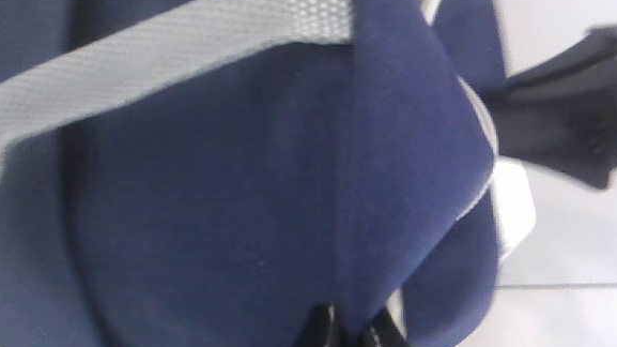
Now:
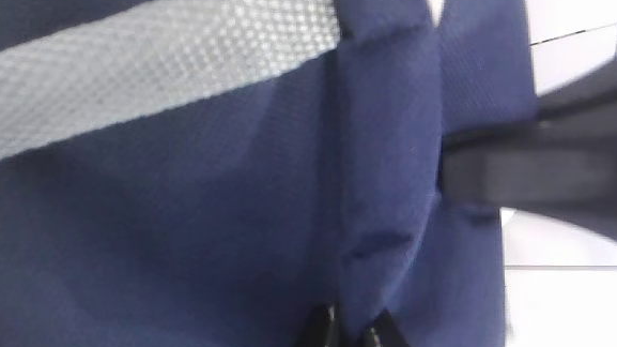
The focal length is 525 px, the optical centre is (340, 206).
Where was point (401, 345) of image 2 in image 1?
on the gripper
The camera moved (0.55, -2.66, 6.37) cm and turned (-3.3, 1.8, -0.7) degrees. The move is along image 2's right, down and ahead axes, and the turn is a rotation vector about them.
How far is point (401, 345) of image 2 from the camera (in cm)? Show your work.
In image 1: it moves with the camera, so can't triangulate
Estimated depth ≈ 9.7 cm
